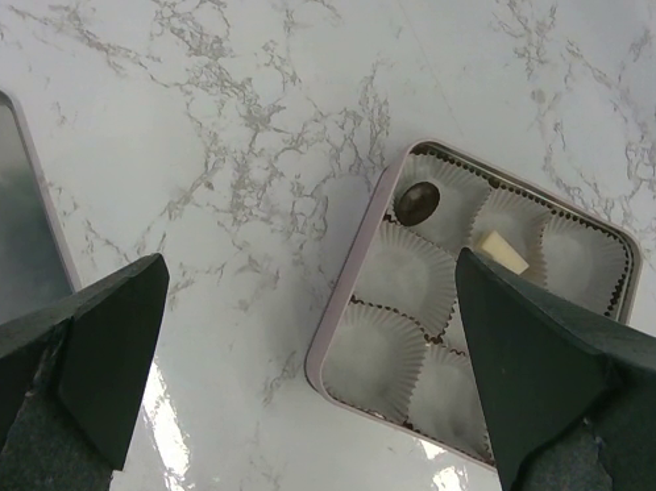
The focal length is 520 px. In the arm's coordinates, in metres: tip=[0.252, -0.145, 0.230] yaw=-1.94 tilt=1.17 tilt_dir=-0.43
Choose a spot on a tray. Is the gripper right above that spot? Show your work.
Tray: at (431, 365)
Spot straight below the gripper: (269, 317)
Offset right in the image ≈ 0.105 m
Offset up in the image ≈ -0.032 m
Image right, in the arm's axes = (cos(yaw), sin(yaw)) = (cos(-1.94), sin(-1.94)) = (-0.361, -0.933)
Image up, in the arm's axes = (-sin(yaw), cos(yaw)) = (0.933, -0.361)
Move = offset right × image right + offset up × image up = 0.105 × (-0.361, -0.933) + (-0.032) × (0.933, -0.361) = (-0.068, -0.086) m
Goal = tip + move = (0.252, -0.145) + (-0.068, -0.086) = (0.184, -0.231) m
Length of the move = √((-0.068)² + (-0.086)²) = 0.110 m
Lined up (within 0.02 m)? 0.110 ≥ 0.02, so no
